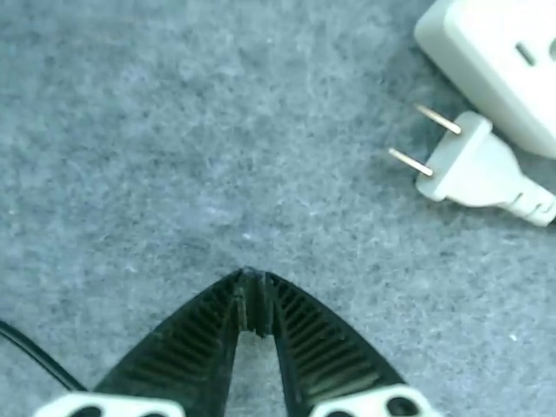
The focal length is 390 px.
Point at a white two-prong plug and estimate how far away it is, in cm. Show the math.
Location: (472, 169)
Opposite edges: (467, 206), (488, 119)
Size in pixels = sqrt((488 - 467)**2 + (206 - 119)**2) = 89 px
True size ~ 2.3 cm
Depth = focal length * true size / size in pixels = 390 * 2.3 / 89 = 10.1 cm
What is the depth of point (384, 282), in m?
0.122
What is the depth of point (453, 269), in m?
0.121
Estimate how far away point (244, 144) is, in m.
0.109
